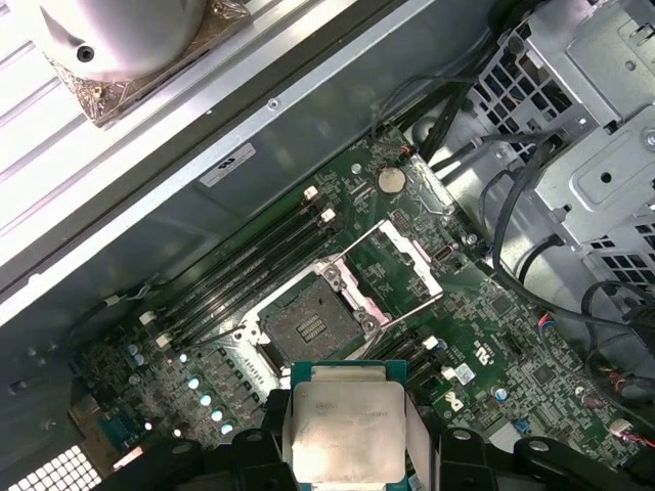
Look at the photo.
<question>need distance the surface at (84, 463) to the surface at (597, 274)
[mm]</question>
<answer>approx. 391 mm</answer>
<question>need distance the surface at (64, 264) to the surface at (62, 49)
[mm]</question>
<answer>approx. 234 mm</answer>
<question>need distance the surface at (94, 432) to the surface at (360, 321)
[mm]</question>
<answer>approx. 201 mm</answer>
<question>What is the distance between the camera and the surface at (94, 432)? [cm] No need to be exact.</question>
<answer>approx. 28 cm</answer>
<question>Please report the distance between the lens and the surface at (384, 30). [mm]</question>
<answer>approx. 160 mm</answer>
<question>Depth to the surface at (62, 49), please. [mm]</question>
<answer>approx. 302 mm</answer>
